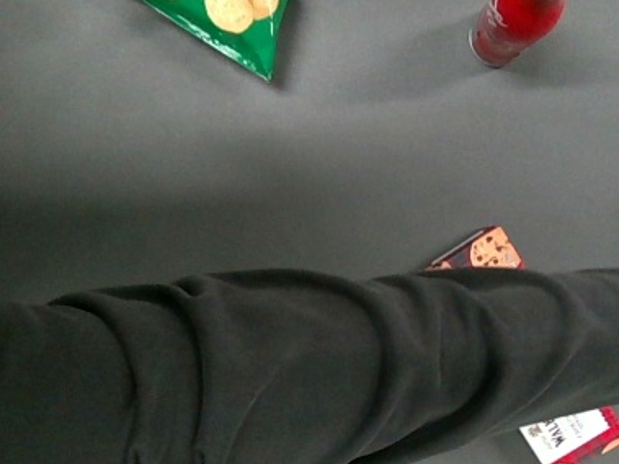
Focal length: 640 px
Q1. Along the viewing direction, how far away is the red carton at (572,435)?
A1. 54.6 cm

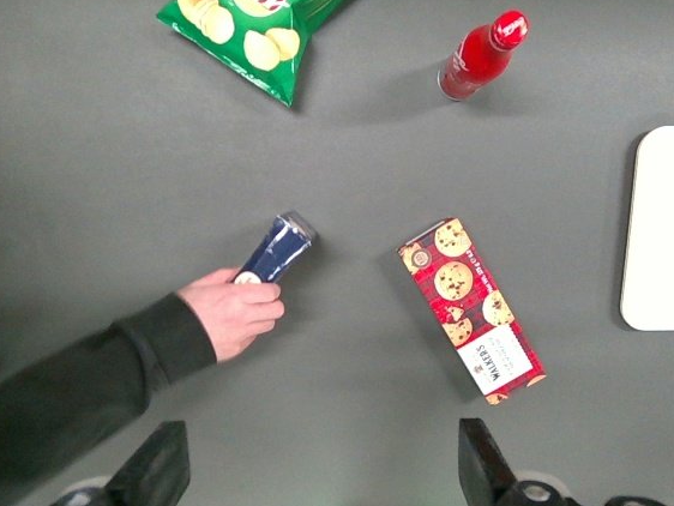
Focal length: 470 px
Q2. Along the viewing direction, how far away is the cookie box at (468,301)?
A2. 55.8 cm

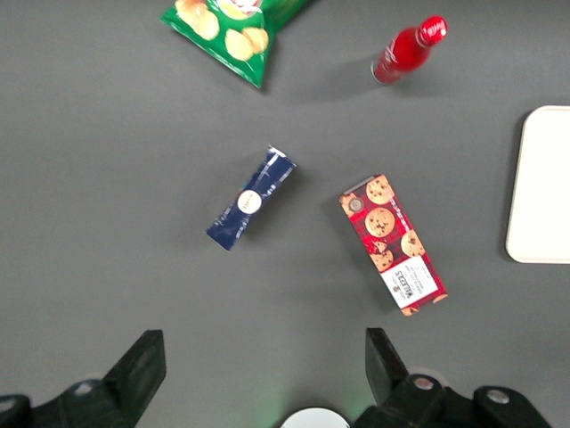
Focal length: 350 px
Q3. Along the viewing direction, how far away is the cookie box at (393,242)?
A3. 52.1 cm

